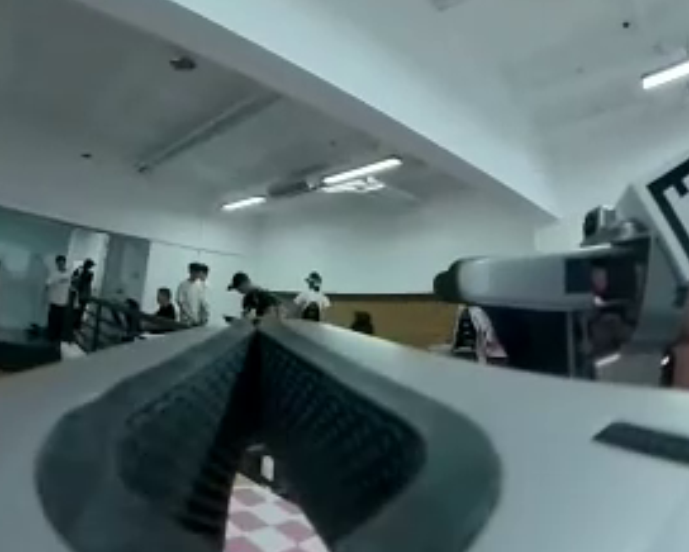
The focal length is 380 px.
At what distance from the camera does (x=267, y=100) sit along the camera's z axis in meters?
3.594

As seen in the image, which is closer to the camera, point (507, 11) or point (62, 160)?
point (507, 11)

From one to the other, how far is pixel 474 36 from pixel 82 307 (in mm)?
6147

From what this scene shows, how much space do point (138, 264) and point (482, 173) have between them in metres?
5.080

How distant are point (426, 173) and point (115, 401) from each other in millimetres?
5419

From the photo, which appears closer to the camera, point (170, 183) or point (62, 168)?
point (62, 168)

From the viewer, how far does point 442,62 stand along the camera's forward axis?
2457 millimetres

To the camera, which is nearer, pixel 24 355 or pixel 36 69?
pixel 36 69

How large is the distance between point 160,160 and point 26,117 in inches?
82.69

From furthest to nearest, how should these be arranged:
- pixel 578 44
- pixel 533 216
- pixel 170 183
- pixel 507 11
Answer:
1. pixel 170 183
2. pixel 533 216
3. pixel 578 44
4. pixel 507 11

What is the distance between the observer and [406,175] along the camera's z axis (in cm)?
518.7

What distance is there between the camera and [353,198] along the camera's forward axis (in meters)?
5.883

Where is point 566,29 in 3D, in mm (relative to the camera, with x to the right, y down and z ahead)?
(2195, -2029, 2920)

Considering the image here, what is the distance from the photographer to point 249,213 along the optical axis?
6.603 m

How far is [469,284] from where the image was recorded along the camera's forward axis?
0.718 ft

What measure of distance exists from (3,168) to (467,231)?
653.7cm

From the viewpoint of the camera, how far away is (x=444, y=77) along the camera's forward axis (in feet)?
8.054

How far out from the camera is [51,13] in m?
2.109

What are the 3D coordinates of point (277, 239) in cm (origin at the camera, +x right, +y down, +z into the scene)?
(-111.2, -58.9, 643.4)

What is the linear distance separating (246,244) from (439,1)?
506.8 cm

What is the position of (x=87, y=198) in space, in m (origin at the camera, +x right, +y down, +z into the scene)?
(-3.869, -0.948, 4.888)

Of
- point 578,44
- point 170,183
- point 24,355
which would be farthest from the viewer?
point 170,183

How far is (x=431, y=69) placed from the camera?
2.313m
